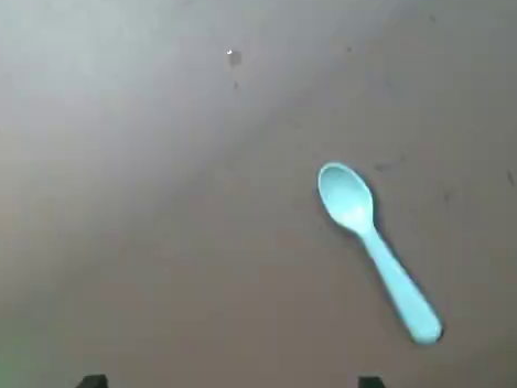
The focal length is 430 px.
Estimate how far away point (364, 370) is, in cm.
34.4
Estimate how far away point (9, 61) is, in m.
0.345
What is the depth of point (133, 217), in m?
0.356
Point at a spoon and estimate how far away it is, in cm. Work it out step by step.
Location: (345, 194)
Opposite edges: (325, 166), (440, 336)
Span in the image = √((440 − 325)² + (336 − 166)²) = 205 px
True span ≈ 15.6 cm
Depth = focal length × true span ÷ span in the image = 430 × 15.6 ÷ 205 = 32.7 cm
